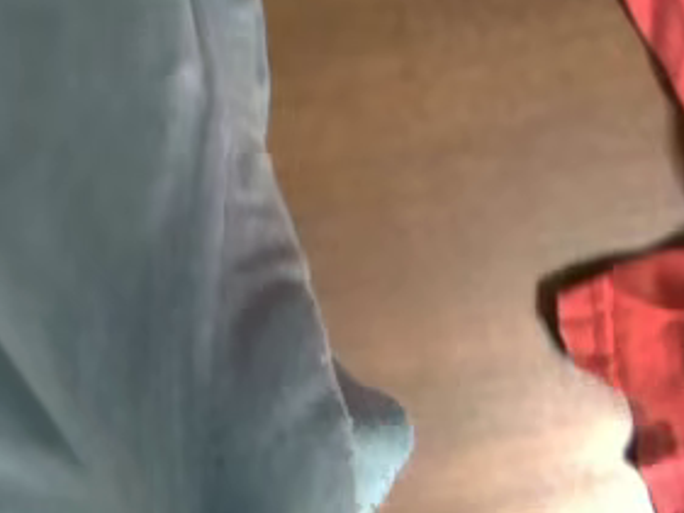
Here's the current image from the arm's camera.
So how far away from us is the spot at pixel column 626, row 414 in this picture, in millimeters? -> Maybe 328 millimeters.
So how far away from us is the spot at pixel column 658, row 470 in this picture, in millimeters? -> Maybe 323 millimeters.
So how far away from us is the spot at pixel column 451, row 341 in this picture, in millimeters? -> Maybe 318 millimeters.
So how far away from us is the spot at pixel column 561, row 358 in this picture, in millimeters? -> Maybe 323 millimeters.
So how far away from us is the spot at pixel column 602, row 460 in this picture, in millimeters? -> Maybe 330 millimeters.
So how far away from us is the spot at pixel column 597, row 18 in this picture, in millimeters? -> Maybe 305 millimeters.
